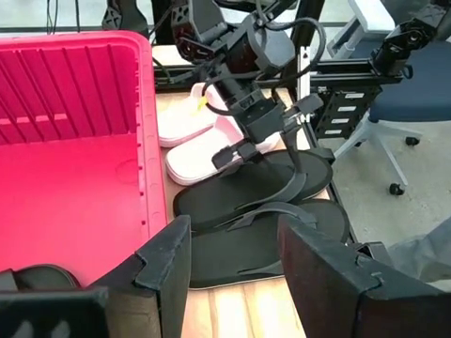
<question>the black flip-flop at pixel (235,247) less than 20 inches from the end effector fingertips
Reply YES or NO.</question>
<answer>YES</answer>
